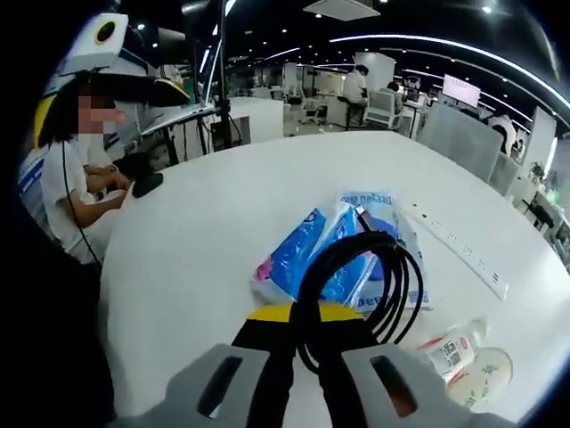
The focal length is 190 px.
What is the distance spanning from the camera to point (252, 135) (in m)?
1.766

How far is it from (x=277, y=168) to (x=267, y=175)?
40mm

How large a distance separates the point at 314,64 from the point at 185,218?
6.061 meters

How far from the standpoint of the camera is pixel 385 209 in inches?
11.33

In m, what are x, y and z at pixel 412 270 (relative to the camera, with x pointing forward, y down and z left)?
(0.205, 0.069, -0.141)

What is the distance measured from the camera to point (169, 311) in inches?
6.39

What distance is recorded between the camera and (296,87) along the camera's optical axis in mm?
4520

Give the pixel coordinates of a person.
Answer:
(66, 187)

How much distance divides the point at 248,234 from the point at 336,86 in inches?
209.91

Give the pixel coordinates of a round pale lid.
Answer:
(492,367)

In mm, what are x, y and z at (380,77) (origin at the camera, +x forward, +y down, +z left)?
(3729, -3770, -2109)

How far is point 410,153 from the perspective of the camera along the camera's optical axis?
604 mm

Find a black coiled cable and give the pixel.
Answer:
[401,290]

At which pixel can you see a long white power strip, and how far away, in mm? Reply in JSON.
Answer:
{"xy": [456, 249], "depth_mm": 248}

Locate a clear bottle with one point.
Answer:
(452, 345)

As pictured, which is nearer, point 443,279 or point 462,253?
point 443,279

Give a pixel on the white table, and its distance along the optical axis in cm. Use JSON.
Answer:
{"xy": [197, 241], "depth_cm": 25.1}

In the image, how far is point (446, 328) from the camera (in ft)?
0.493

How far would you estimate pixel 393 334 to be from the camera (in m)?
0.156

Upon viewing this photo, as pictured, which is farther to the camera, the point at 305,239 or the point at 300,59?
the point at 300,59

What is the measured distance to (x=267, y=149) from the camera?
0.535 m

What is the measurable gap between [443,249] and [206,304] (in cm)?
35.7

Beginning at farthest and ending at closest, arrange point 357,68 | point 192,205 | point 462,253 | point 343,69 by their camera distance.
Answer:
point 343,69 → point 357,68 → point 192,205 → point 462,253
